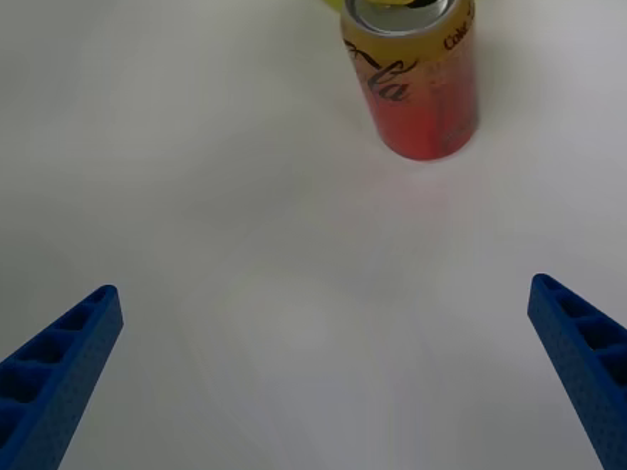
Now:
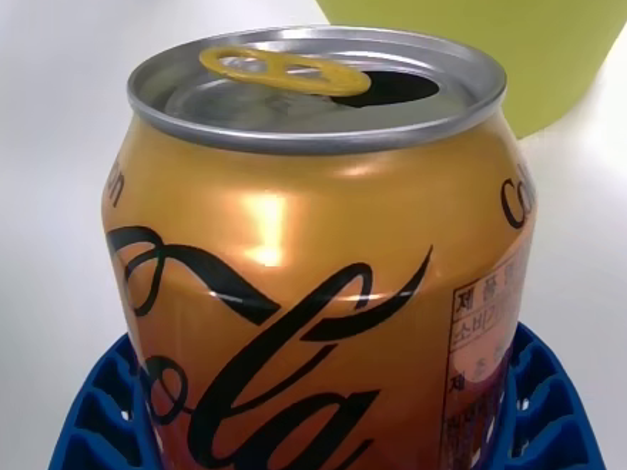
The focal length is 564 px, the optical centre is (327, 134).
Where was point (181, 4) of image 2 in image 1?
out of view
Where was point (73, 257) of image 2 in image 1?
[76, 175]
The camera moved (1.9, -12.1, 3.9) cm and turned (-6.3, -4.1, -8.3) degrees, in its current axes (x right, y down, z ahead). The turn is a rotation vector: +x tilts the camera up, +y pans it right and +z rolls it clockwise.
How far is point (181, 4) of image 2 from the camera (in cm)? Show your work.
Match in image 1: out of view, so can't triangulate
Depth ≈ 45.9 cm
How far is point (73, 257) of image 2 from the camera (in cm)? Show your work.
Match in image 1: (76, 175)
Lens distortion: small
Corrected for the turn = (76, 175) rotated by (6.3, 4.1, 8.3) degrees = (124, 80)
Disparity in y = 80 - 257 = -177 px
Pixels from centre = 80 - 134 = -54 px
Depth = (focal length × move down - pixels from centre × move ahead) / disparity = (564 × (-12.1) - (-54) × 3.9) / (-177) = (-6824.4 - (-210.6)) / (-177) = -6613.8 / (-177) = 37.4 cm
